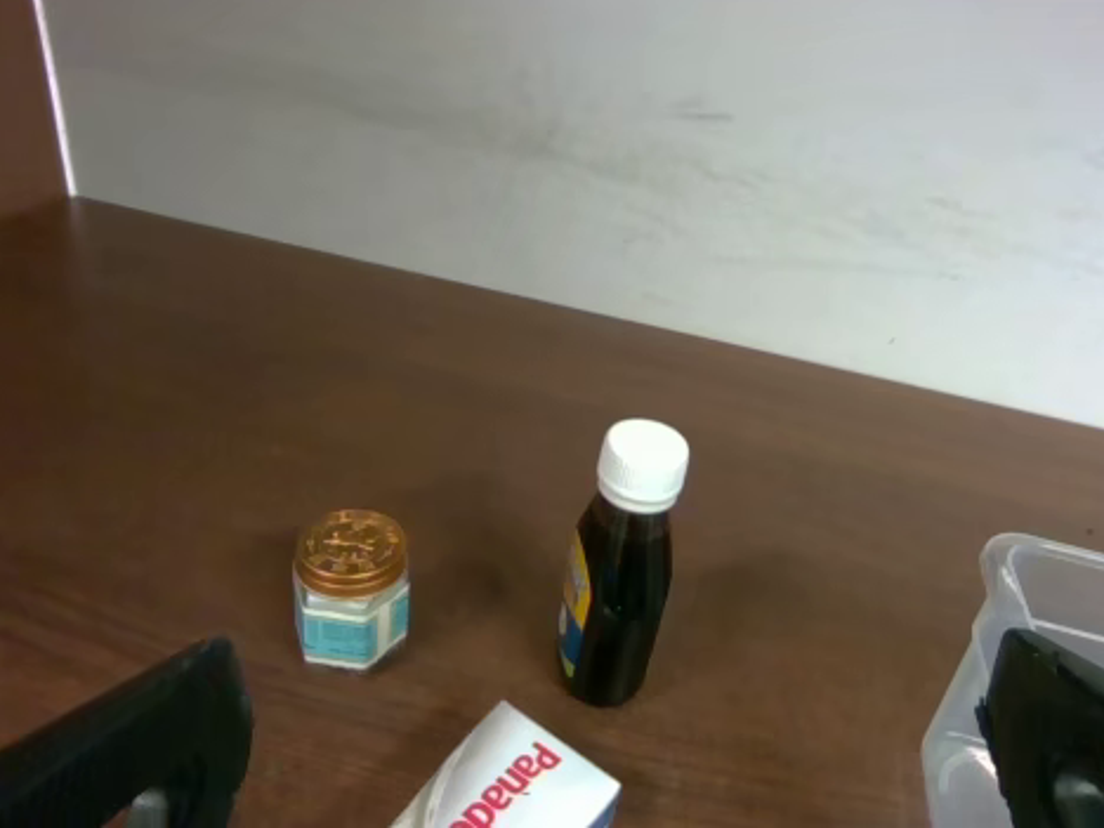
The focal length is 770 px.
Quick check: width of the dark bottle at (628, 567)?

1.4 in

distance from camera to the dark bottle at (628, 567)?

10.5 in

